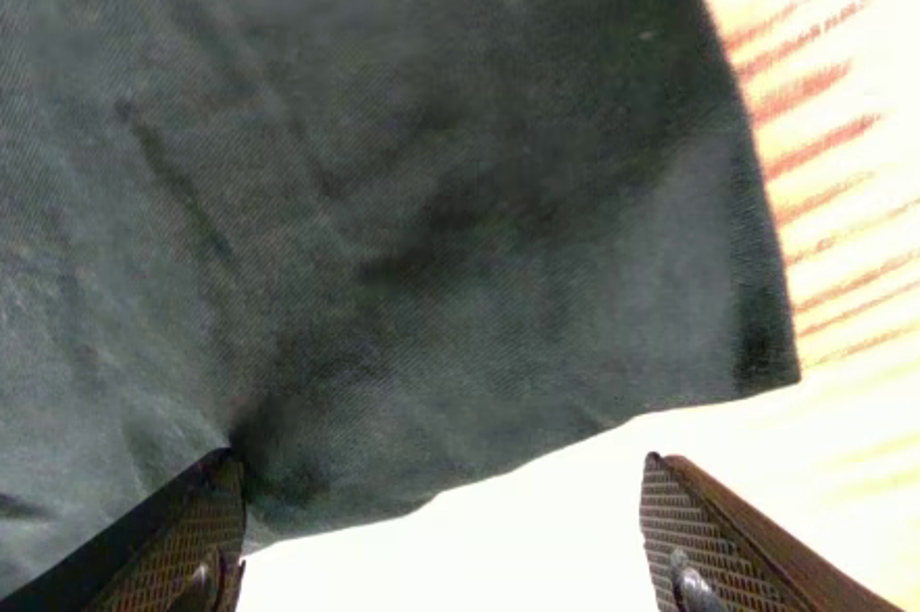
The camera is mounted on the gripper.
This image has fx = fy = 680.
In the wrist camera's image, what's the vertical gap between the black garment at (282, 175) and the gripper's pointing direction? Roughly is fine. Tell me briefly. The black garment at (282, 175) is 4 cm up.
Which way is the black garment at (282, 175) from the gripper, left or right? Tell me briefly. Left, judging by the image.
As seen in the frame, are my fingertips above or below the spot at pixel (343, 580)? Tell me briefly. In the frame, the fingertips are above the spot at pixel (343, 580).
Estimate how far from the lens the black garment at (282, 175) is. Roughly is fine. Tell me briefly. Roughly 9 cm.
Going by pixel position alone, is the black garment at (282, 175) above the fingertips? Yes.
